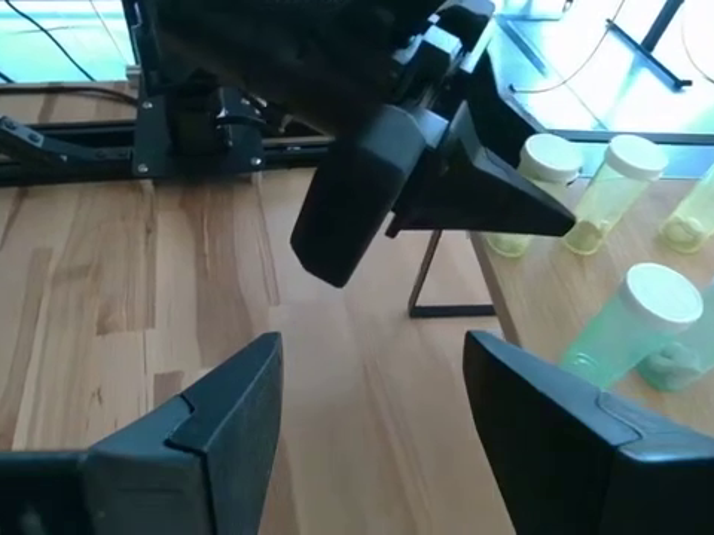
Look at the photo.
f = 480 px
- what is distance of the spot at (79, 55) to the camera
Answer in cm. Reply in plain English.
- The camera sees the spot at (79, 55) at a depth of 59.7 centimeters.
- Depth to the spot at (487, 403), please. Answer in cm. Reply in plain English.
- The estimated depth of the spot at (487, 403) from the camera is 9.4 centimeters.
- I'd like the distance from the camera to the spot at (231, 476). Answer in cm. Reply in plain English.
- The estimated depth of the spot at (231, 476) from the camera is 6.7 centimeters.
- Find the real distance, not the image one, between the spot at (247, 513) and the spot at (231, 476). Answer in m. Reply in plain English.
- The distance of the spot at (247, 513) from the spot at (231, 476) is about 0.014 meters.
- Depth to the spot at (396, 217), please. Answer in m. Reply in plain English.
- From the lens, the spot at (396, 217) is about 0.199 meters away.
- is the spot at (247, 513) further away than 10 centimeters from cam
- nope
